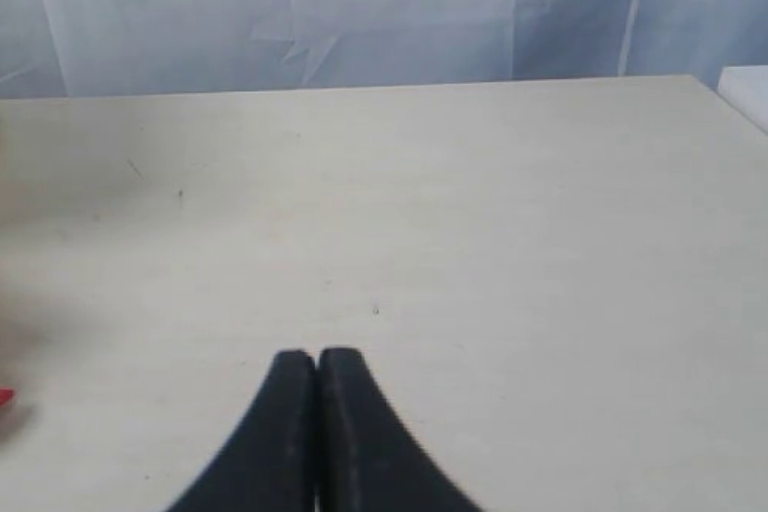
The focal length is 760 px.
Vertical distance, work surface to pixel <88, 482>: 0 inches
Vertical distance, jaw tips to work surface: 7 inches
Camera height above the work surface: 11 inches
